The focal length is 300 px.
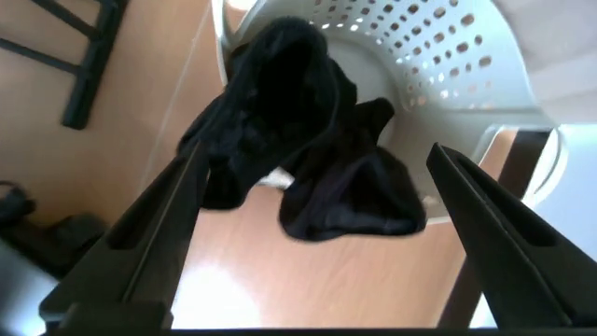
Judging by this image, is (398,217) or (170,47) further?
(170,47)

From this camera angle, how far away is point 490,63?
18.15 inches

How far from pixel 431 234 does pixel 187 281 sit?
61.1cm

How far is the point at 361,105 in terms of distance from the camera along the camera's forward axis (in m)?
0.675

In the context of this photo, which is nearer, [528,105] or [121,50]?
[528,105]

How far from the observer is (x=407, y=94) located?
2.180 ft

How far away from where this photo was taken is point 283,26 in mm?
297

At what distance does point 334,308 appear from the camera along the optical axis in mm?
756

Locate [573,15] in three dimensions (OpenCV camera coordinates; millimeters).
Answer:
(370, -204, 403)

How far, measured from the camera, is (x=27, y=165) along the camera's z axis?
0.669 metres

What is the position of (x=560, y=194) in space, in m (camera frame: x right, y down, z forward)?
(0.550, 0.056, 0.626)

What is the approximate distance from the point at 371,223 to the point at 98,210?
620 mm

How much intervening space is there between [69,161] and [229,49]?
53.9 cm

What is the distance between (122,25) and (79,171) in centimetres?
33.9

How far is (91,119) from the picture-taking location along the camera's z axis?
672mm

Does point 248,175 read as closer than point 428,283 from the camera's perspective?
Yes

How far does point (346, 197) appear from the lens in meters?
0.401

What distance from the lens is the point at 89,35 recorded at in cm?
61.2

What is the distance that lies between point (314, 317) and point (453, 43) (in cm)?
66.8

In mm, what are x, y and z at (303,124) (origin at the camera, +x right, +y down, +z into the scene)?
(8, -49, 342)

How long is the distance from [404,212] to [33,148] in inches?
30.78
